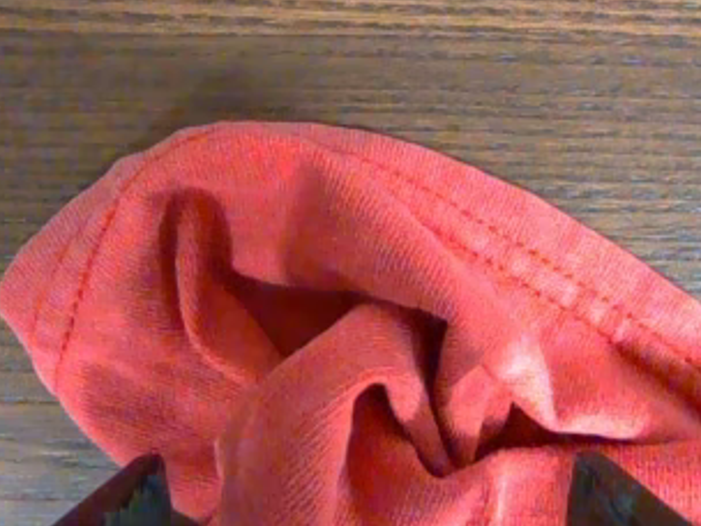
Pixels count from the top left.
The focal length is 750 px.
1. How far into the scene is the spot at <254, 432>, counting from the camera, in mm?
It's roughly 108 mm from the lens.
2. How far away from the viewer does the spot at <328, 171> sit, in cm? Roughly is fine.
Around 12 cm.
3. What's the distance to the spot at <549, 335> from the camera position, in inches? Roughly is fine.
I'd estimate 5 in.
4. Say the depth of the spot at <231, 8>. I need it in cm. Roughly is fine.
13 cm from the camera.
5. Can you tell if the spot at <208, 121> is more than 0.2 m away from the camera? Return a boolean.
False
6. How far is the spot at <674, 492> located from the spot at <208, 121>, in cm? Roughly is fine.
Roughly 10 cm.
